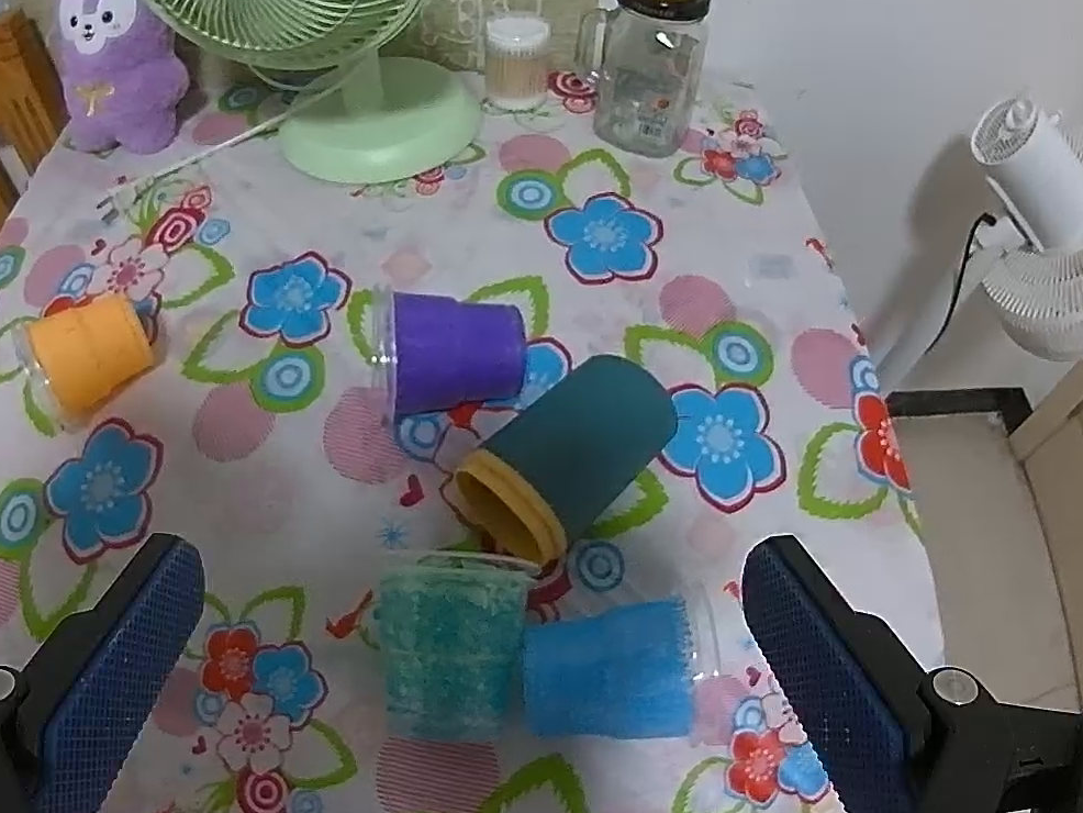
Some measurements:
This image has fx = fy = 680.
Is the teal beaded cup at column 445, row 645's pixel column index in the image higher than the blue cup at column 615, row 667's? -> no
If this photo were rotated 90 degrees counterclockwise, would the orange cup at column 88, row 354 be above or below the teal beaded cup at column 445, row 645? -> below
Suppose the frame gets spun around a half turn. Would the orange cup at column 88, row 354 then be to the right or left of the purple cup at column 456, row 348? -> right
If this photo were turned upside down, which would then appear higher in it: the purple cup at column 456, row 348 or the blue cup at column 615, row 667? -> the blue cup
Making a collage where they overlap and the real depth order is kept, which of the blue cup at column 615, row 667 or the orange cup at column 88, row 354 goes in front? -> the blue cup
